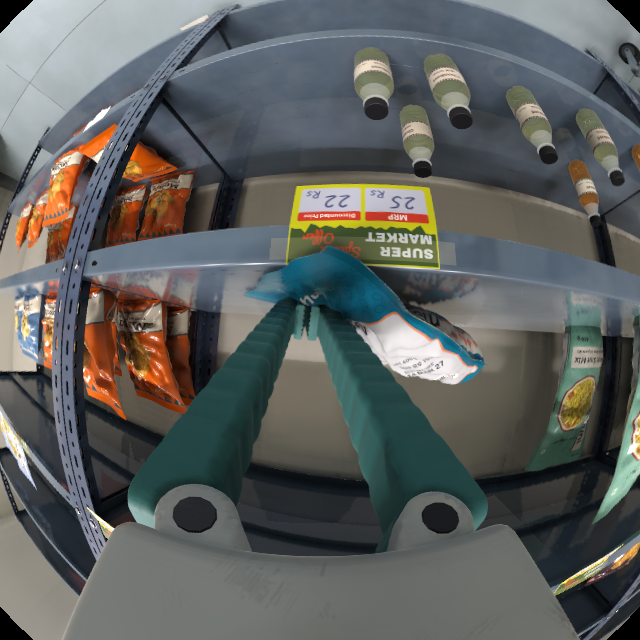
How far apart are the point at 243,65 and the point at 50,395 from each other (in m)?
1.301

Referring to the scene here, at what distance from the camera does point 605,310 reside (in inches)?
7.28

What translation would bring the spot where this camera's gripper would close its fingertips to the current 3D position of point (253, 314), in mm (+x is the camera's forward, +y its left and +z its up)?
(326, 149, 9)

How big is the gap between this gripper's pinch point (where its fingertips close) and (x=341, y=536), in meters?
0.372

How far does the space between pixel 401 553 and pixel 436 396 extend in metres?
0.586

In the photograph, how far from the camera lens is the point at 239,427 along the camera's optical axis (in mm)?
79

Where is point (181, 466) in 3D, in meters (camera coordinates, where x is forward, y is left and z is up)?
(0.053, 0.036, -0.038)

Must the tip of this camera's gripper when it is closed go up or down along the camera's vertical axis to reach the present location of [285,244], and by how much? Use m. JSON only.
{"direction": "up", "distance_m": 0.053}

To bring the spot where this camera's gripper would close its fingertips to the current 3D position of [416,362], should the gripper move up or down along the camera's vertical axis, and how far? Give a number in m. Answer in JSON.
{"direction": "down", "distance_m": 0.053}

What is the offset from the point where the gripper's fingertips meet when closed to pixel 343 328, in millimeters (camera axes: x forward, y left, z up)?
(-99, -35, -12)

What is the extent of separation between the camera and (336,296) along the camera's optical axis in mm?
219

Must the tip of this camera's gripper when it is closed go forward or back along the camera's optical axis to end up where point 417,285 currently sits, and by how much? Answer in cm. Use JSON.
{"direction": "back", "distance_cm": 8.7}

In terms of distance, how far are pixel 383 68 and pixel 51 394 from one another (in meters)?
1.456

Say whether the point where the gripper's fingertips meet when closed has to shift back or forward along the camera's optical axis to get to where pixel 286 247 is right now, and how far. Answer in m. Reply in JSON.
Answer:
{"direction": "back", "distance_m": 0.110}

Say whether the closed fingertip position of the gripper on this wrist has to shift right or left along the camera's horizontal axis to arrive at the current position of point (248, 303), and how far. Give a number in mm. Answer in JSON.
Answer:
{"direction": "left", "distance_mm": 103}

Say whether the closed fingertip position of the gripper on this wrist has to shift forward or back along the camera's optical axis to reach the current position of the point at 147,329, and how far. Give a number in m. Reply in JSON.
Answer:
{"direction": "forward", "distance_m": 0.133}

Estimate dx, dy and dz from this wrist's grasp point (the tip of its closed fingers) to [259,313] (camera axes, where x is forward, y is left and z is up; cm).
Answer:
(27.3, 12.1, 1.0)

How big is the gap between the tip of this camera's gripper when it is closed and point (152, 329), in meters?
0.348

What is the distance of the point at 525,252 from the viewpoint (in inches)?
6.32

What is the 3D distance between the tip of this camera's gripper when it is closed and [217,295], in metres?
0.146
